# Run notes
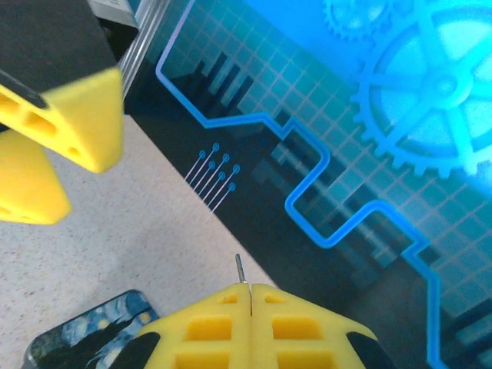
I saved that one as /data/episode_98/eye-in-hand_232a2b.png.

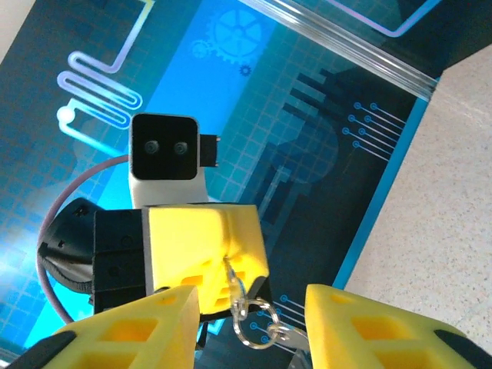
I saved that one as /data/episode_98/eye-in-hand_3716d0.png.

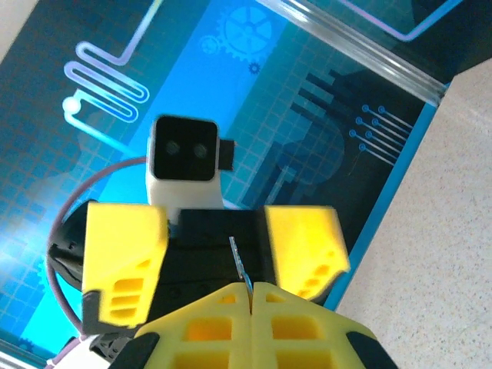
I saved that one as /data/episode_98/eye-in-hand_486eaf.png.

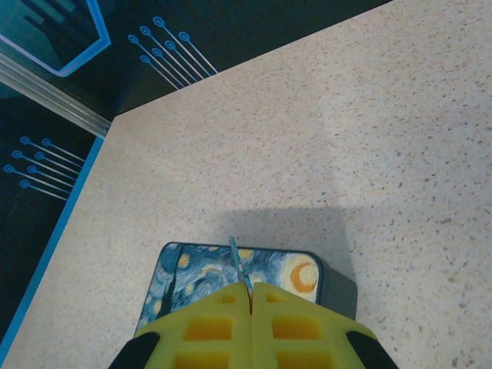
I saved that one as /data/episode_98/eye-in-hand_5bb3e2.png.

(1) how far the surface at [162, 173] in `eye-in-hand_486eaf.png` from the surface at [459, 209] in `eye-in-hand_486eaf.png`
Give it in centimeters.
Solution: about 49.6 centimeters
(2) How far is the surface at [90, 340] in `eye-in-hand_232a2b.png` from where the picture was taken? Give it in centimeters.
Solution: about 30.5 centimeters
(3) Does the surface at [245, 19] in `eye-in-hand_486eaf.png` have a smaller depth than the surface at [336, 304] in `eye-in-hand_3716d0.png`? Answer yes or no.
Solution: no
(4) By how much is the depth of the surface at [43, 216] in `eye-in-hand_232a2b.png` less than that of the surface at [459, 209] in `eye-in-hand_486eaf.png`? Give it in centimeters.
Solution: 32.0 centimeters
